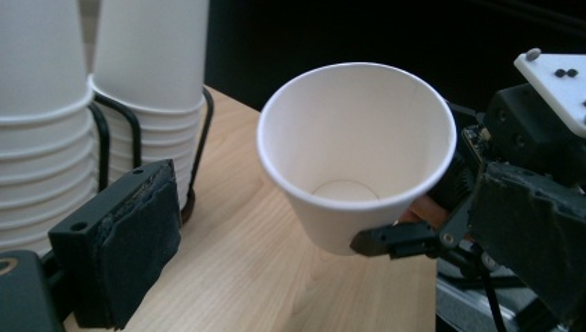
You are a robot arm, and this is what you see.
How far does the cup lie from the point of view of this shot?
Answer:
About 19.2 cm.
Width of the cup greater than 5 cm? (yes/no)
Answer:
Yes.
